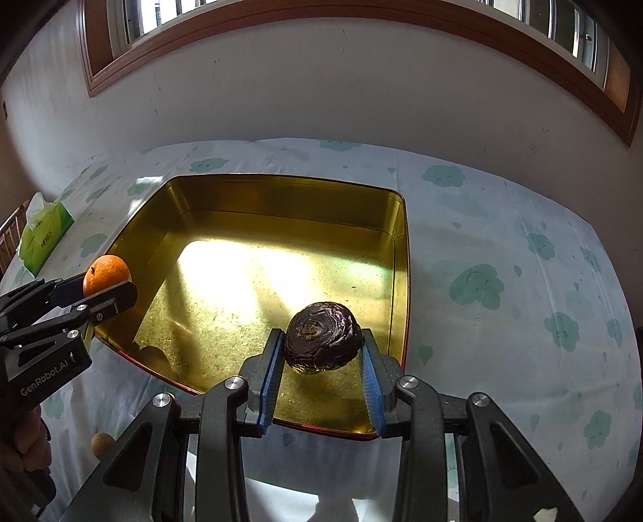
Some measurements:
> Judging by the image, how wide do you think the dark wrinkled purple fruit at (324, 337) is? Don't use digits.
Three centimetres
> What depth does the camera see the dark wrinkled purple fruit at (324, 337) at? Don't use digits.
Ten centimetres
